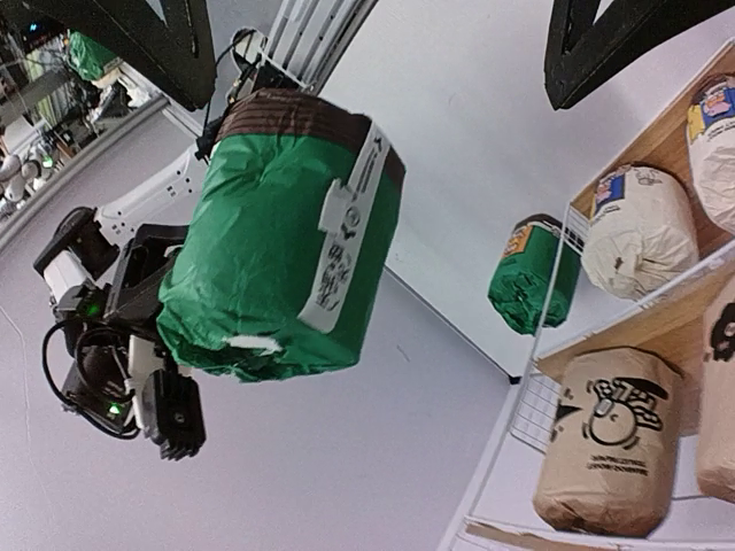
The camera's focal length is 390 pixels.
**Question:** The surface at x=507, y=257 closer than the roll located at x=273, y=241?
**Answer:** no

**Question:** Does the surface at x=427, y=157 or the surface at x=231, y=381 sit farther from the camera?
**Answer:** The surface at x=231, y=381, by depth.

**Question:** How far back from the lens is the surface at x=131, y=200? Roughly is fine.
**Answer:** Maybe 48 cm.

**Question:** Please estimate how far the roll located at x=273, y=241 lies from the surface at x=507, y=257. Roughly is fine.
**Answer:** The distance is about 40 cm.

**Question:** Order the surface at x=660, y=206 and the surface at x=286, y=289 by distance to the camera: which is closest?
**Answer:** The surface at x=286, y=289 sits closer.

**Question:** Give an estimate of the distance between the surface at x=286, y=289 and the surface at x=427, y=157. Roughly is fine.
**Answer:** Estimated: 45 cm.

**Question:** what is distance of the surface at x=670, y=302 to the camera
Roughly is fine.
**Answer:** I'd estimate 21 cm.

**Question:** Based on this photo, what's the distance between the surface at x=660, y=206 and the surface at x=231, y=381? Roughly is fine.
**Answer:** About 67 cm apart.

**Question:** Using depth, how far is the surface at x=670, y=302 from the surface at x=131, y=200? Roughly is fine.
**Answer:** It comes to 63 cm.

